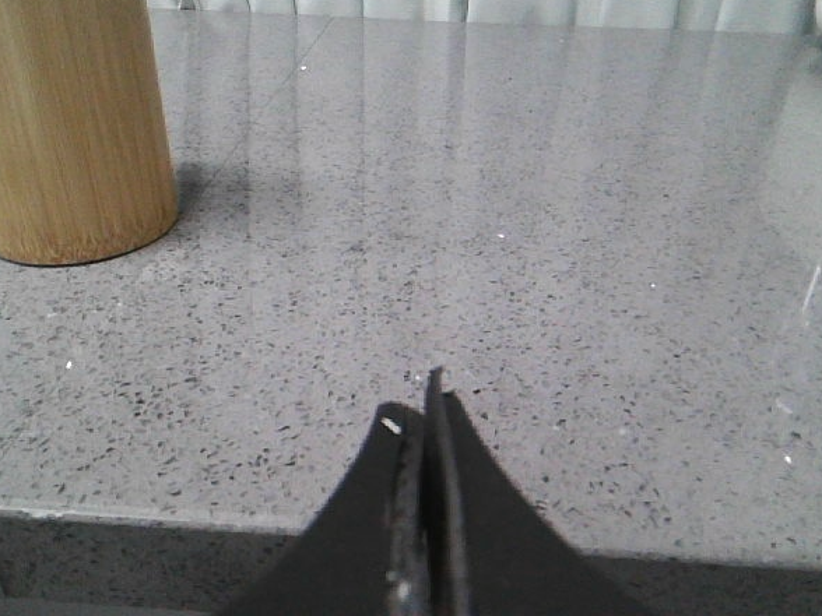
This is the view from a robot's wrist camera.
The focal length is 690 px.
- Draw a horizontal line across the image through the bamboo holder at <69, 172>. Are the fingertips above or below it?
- below
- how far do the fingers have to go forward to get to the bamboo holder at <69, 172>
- about 160 millimeters
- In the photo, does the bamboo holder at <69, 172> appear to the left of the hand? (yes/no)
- yes
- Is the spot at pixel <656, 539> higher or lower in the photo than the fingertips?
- lower
